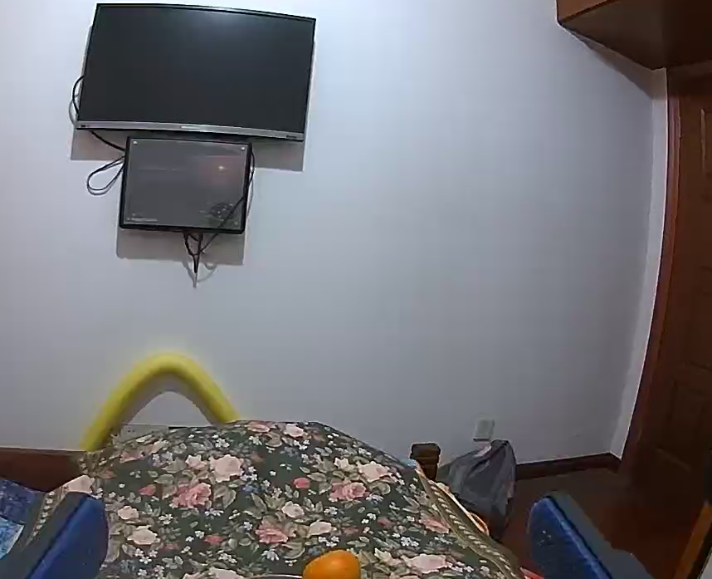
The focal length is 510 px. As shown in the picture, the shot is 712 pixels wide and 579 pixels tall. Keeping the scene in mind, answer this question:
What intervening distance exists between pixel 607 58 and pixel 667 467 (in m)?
1.90

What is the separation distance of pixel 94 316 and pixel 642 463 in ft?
8.02

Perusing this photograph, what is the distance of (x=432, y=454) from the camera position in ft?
3.95

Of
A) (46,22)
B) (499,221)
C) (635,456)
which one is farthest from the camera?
(635,456)

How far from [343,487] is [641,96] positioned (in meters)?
2.35

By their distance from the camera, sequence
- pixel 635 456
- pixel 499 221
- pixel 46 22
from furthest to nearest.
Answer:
1. pixel 635 456
2. pixel 499 221
3. pixel 46 22

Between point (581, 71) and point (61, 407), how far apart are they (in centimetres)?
248.4

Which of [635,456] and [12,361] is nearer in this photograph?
[12,361]

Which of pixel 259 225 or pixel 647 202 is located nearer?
pixel 259 225

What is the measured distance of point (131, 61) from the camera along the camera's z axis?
1.39m

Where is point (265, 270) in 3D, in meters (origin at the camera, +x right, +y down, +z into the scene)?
(-0.299, -0.066, 1.673)

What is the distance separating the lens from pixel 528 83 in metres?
1.91

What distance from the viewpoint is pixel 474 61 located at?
1.82m

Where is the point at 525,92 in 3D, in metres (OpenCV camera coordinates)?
(0.697, -0.817, 1.910)

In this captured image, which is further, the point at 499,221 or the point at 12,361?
the point at 499,221

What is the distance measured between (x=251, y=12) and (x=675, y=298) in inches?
82.69

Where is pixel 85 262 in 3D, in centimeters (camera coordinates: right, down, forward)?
(-86.1, -10.5, 147.9)

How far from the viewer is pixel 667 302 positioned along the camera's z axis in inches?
82.01

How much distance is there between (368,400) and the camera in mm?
1853

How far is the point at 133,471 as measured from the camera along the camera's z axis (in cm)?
76.3

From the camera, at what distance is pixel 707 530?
1104 millimetres

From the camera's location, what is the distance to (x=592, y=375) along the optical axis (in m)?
2.22

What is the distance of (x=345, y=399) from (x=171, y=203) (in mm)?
917
